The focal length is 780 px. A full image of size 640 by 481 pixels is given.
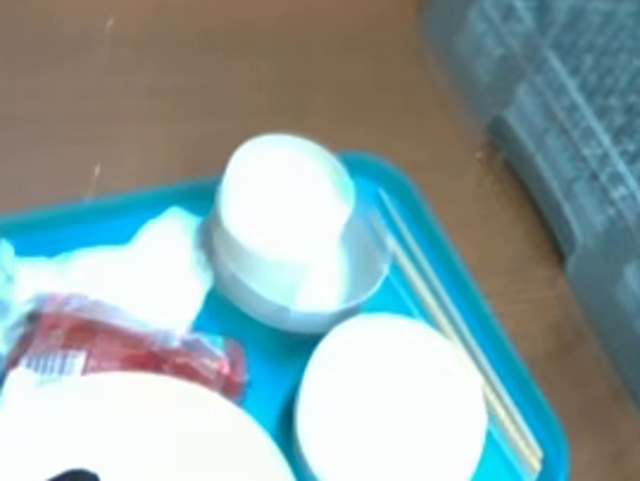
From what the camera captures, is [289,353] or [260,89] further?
[260,89]

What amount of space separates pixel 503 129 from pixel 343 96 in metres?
0.147

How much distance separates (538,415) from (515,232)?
0.597 ft

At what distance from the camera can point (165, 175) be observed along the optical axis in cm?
58.6

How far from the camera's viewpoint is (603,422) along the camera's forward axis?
58.7 centimetres

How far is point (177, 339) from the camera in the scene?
1.653 ft

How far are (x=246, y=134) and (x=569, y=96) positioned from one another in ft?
0.898

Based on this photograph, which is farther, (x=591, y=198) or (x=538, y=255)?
(x=538, y=255)

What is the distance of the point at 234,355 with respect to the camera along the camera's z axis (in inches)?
20.24

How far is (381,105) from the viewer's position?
716 millimetres

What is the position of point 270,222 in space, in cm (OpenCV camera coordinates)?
(-2.7, -1.1, 47.8)

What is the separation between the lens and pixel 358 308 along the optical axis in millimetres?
532

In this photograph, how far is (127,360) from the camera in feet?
1.596

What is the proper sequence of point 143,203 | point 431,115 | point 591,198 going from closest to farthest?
point 143,203 → point 591,198 → point 431,115

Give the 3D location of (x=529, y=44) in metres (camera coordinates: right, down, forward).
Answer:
(0.187, -0.176, 0.670)

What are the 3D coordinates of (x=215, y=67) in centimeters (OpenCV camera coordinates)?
(-8.2, -14.2, 66.7)

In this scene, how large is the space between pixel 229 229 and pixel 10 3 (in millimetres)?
294

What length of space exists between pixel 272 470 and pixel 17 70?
0.336 m

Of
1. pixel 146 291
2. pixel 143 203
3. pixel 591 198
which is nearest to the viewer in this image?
pixel 146 291

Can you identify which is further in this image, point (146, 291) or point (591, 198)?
point (591, 198)

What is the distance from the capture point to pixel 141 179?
0.576m

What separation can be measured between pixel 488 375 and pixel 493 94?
272 mm

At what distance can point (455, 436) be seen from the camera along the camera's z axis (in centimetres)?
48.4
